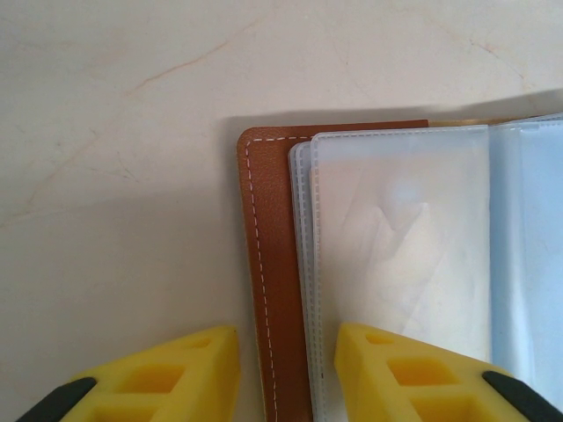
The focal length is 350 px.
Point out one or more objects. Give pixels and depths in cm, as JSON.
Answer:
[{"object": "card holder", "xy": [273, 264], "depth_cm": 9.1}]

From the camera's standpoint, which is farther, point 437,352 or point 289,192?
point 289,192

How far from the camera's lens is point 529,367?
0.383 feet

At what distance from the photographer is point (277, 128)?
90 mm

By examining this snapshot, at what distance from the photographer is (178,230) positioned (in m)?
0.089

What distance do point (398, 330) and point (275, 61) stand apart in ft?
0.279

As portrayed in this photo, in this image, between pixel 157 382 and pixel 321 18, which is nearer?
pixel 157 382

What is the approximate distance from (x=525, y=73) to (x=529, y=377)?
0.108m

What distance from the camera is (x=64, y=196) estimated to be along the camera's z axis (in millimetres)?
81

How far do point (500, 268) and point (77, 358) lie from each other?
125mm

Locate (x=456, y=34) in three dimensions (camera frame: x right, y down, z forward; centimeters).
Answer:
(5.9, -5.9, 11.5)

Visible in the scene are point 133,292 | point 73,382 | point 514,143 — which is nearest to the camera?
point 73,382

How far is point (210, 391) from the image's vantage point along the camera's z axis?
0.066 metres

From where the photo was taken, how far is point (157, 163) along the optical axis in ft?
0.285

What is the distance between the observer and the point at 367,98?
10.5cm

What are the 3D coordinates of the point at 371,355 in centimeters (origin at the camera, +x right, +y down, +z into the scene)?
(1.8, 2.9, 7.0)

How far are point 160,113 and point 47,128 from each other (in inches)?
1.00

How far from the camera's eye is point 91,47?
0.082 metres
